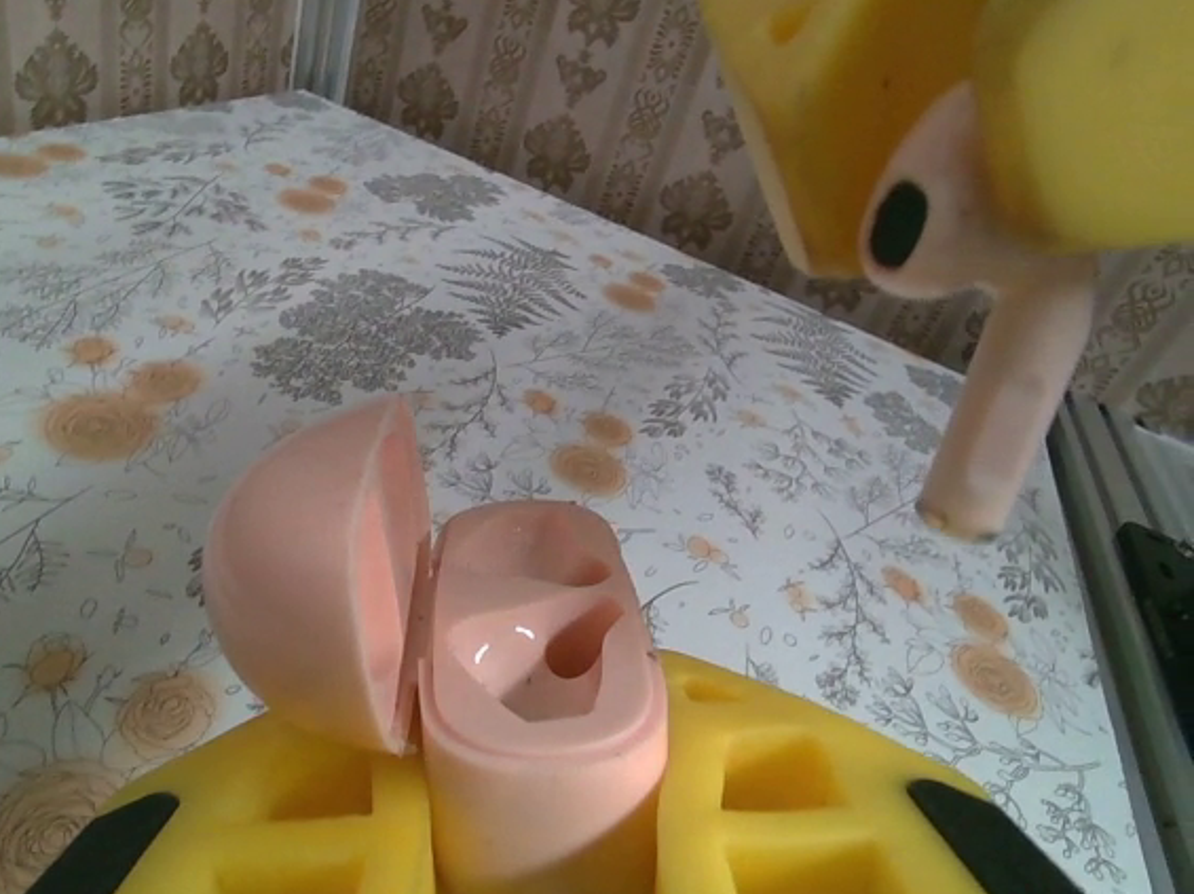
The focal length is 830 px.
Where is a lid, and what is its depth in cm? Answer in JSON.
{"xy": [318, 539], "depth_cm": 6.2}
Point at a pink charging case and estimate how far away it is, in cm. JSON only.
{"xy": [491, 647], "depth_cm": 7.3}
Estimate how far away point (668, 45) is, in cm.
69.0
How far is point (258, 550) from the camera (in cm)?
6.2
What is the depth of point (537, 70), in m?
0.75
